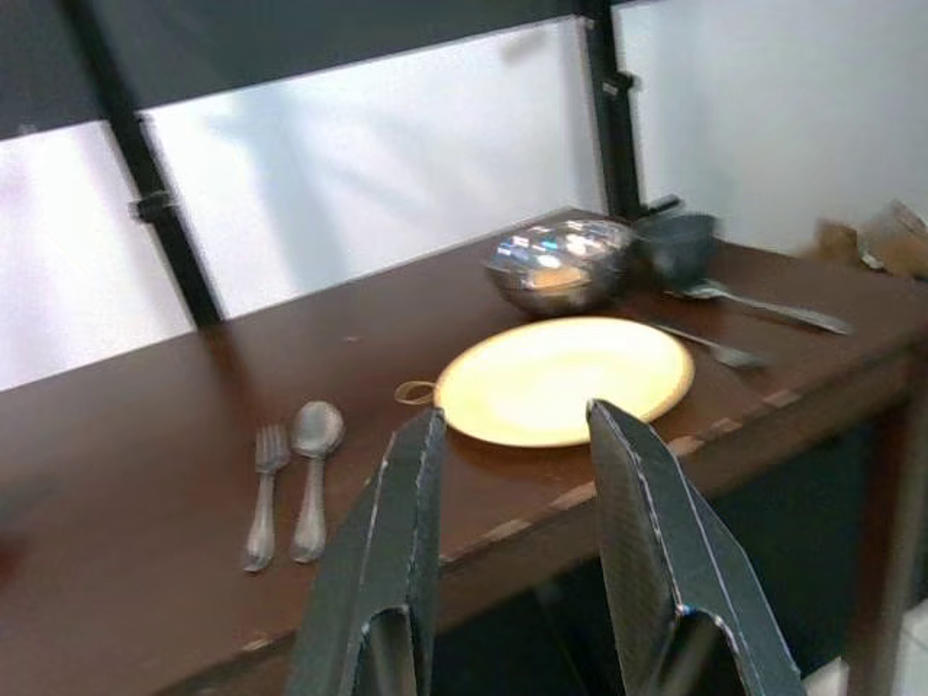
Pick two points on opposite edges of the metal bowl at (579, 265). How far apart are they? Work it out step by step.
True size ≈ 14.8 cm
Endpoints: (491, 279), (630, 258)
Size in the image = √((630 - 491)² + (279 - 258)²) = 141 px
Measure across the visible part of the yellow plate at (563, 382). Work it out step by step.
True size ≈ 20.9 cm
Endpoints: (437, 403), (690, 361)
Size in the image = √((690 - 437)² + (403 - 361)²) = 256 px
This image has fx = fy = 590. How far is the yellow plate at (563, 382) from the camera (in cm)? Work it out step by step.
Distance from the camera = focal length · true size / size in the image = 590 · 20.9 / 256 = 48.2 cm
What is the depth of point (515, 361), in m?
0.56
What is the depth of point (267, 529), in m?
0.42
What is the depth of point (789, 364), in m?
0.47
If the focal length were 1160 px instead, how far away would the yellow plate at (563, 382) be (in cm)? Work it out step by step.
Distance from the camera = focal length · true size / size in the image = 1160 · 20.9 / 256 = 94.7 cm
